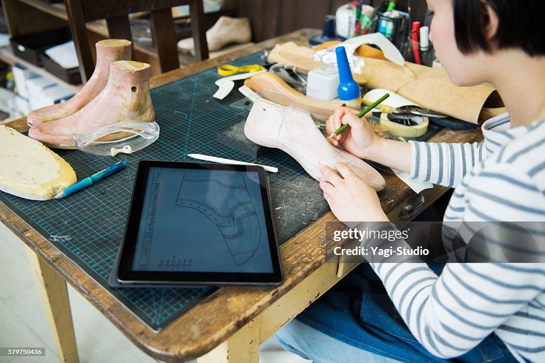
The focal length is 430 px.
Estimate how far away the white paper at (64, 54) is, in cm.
224.0
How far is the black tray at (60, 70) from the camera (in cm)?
217.8
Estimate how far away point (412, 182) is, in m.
0.897
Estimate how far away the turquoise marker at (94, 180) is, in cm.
81.4
